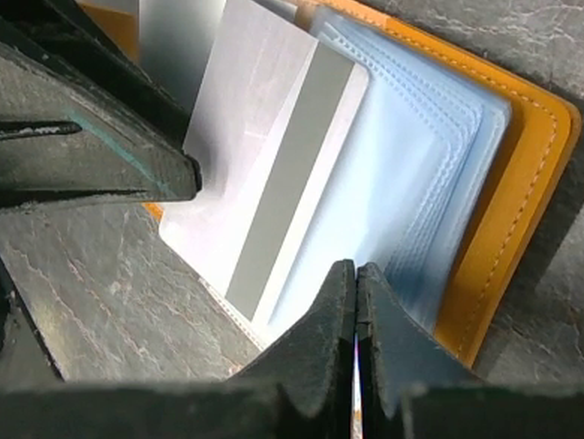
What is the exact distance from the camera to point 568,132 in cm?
11.0

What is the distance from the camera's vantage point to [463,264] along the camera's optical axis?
0.128 metres

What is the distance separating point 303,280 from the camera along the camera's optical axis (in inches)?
6.33

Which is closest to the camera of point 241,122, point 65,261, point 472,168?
point 472,168

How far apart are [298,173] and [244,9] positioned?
0.153 ft

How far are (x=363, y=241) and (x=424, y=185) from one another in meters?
0.023

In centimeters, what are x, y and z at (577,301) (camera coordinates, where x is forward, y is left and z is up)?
(11.9, -6.1, -1.8)

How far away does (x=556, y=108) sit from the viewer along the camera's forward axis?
11.2 cm

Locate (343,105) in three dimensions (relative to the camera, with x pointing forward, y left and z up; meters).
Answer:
(0.141, -0.013, 0.028)

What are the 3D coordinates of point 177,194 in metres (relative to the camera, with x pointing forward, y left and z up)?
(0.178, 0.033, 0.008)

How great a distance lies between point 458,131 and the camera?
0.399 ft

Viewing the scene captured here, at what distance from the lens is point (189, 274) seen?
0.746 ft

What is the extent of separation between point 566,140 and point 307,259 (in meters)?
0.074

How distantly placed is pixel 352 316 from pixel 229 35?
0.304ft

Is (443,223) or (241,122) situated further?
(241,122)

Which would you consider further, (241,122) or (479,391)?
(241,122)

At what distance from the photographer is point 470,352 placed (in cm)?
13.2

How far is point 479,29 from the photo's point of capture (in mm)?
129

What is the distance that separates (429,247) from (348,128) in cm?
3.5

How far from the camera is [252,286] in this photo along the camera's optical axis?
0.567 ft

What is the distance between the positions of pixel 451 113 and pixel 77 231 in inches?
8.73

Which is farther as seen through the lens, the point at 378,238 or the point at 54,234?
the point at 54,234

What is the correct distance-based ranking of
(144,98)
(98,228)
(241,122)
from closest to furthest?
(241,122) → (144,98) → (98,228)
